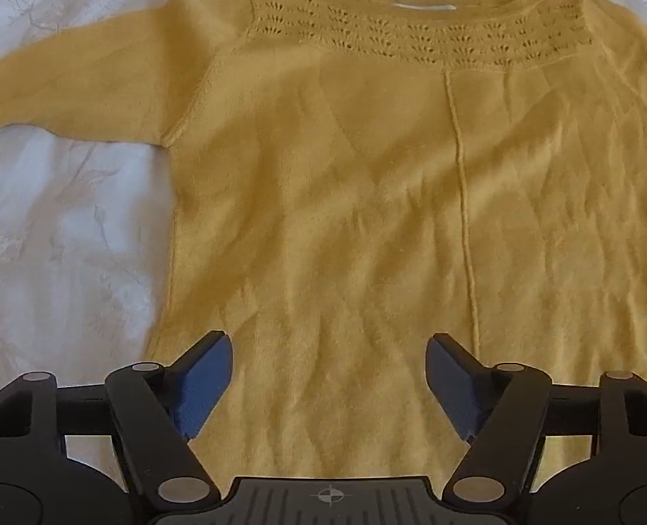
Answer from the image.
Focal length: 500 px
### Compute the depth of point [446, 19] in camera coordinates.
Around 14.5 inches.

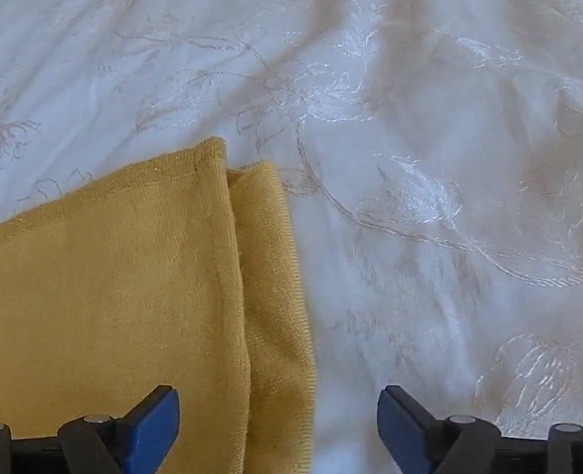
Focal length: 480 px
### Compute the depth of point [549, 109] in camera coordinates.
Around 8.6 inches.

